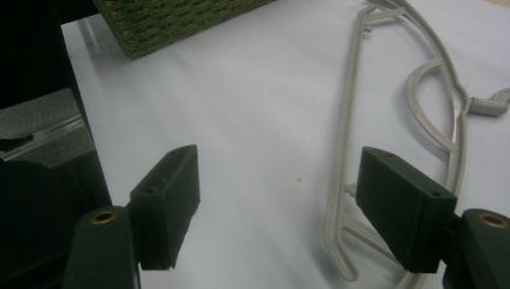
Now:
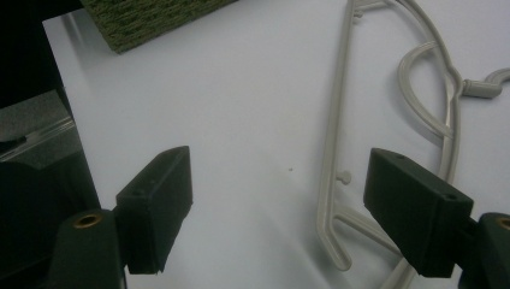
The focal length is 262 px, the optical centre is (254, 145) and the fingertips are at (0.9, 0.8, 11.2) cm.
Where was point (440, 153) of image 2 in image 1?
[446, 169]
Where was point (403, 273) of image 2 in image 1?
[409, 286]
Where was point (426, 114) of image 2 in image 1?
[432, 130]
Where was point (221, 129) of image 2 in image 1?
[231, 136]
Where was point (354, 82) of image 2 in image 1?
[362, 96]
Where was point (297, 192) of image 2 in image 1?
[306, 202]
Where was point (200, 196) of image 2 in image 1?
[208, 202]
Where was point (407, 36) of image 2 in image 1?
[415, 52]
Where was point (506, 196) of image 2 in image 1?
out of view
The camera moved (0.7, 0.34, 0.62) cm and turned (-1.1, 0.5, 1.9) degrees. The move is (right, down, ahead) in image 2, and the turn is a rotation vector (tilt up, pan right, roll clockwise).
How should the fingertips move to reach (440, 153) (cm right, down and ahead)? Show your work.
In image 1: (446, 169)
Lens distortion: small
Corrected for the turn = (446, 169) rotated by (1.1, -0.5, -1.9) degrees = (443, 158)
Disparity in y = 158 - 153 = 5 px, too small to triangulate
Estimated depth ≈ 19.6 cm
Right of the camera ≈ 14.1 cm
Down from the camera ≈ 0.6 cm
From the fingertips = (right, down, depth) - fingertips = (14.1, 0.6, 19.6) - (0.9, 0.8, 11.2) = (13.2, -0.2, 8.4) cm
Would the fingertips close on that exact spot? no
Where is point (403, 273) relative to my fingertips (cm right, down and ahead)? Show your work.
In image 1: (409, 286)
Lens distortion: small
Corrected for the turn = (409, 286) rotated by (1.1, -0.5, -1.9) degrees = (409, 274)
Disparity in x = 409 - 403 = 6 px, too small to triangulate
Estimated depth ≈ 14.9 cm
Right of the camera ≈ 8.6 cm
Down from the camera ≈ 7.4 cm
From the fingertips = (right, down, depth) - fingertips = (8.6, 7.4, 14.9) - (0.9, 0.8, 11.2) = (7.7, 6.6, 3.7) cm
Would the fingertips close on that exact spot? no
